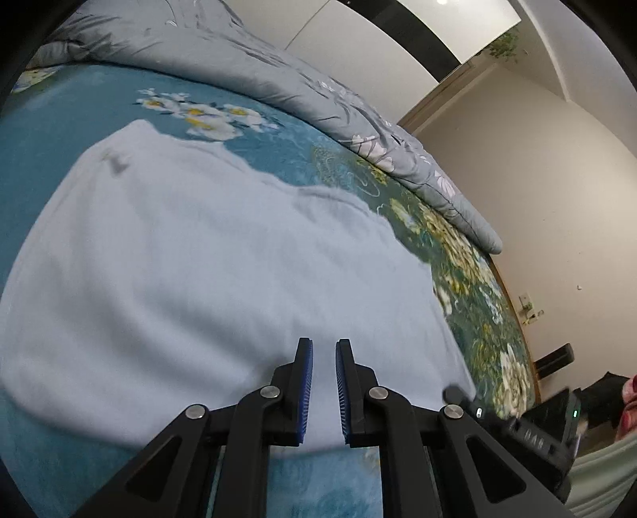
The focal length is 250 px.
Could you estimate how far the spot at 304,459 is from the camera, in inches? Its depth is about 4.8 in.
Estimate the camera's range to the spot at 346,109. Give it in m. Somewhere near 0.500 m.
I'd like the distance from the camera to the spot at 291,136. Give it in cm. 34.1 cm.
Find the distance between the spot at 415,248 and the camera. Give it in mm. Approximately 374 mm.
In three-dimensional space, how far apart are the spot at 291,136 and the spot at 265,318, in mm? It comes to 319 mm.
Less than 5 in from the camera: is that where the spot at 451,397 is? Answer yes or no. No.
